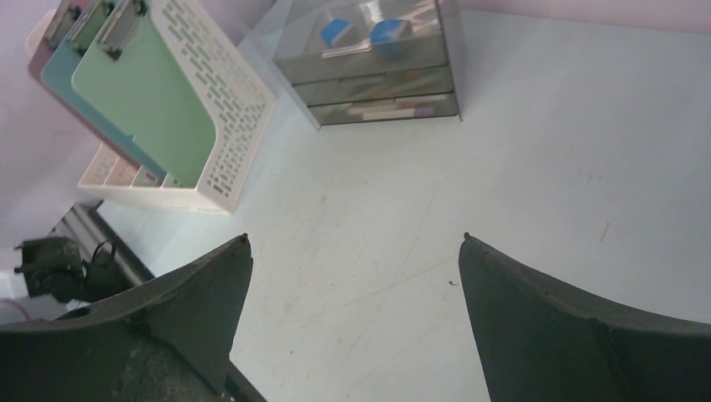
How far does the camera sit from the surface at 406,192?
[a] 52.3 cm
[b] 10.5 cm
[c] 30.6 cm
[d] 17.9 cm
a
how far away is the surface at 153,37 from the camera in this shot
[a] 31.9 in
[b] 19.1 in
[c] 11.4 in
b
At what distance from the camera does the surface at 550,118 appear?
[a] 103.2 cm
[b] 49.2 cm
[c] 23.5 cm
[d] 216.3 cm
b
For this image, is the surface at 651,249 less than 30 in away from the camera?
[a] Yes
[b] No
a
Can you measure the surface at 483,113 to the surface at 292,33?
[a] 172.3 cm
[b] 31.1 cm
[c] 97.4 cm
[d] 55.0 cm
b
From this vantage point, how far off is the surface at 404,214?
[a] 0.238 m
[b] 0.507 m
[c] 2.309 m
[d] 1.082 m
b
